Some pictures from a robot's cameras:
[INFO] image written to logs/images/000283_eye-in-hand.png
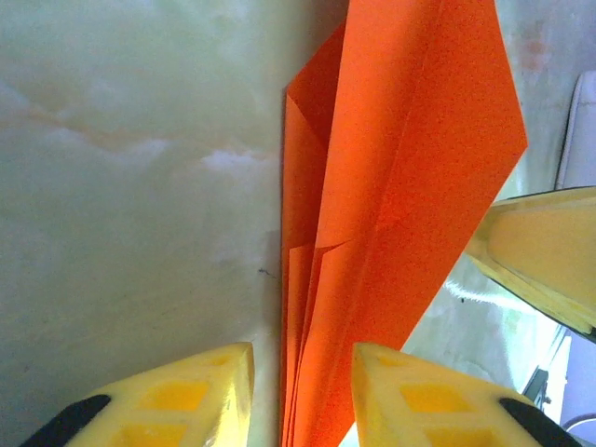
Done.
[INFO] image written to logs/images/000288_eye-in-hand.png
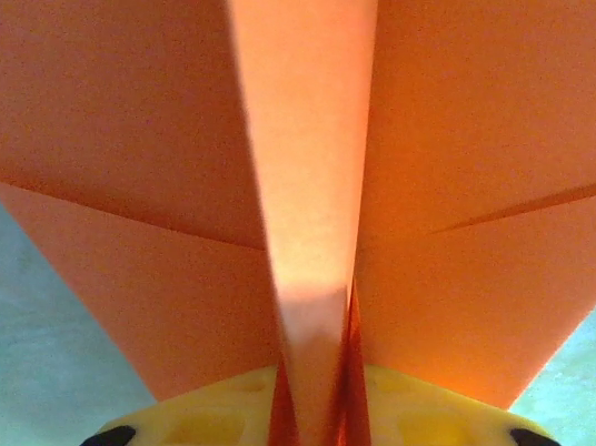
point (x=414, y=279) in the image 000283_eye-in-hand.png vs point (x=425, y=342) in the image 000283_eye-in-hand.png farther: Point (x=425, y=342) in the image 000283_eye-in-hand.png.
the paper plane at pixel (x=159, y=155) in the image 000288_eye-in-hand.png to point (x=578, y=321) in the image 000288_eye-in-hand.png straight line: 3.3 inches.
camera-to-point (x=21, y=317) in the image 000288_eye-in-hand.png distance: 3.5 inches.
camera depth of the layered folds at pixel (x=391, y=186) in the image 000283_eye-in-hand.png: 4.6 inches.
